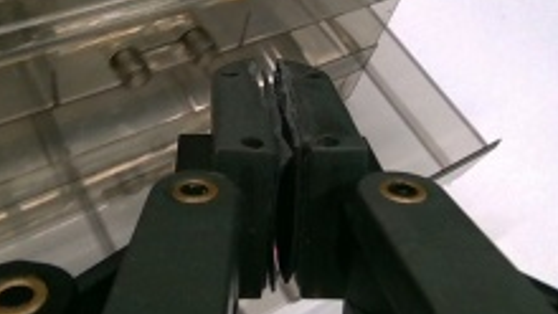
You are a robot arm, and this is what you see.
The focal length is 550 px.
Q1. Which sits in front relative to the camera, the spot at (194, 160) or the spot at (391, 69)?
a: the spot at (391, 69)
b: the spot at (194, 160)
A1. b

Q2. Which is closer to where the photo was taken from, the spot at (219, 59) or the spot at (409, 267)?
a: the spot at (409, 267)
b: the spot at (219, 59)
A2. a

Q3. Estimate the real-world distance between the small knob at (163, 51) and the spot at (409, 267).
a: 79 millimeters
b: 131 millimeters
A3. b

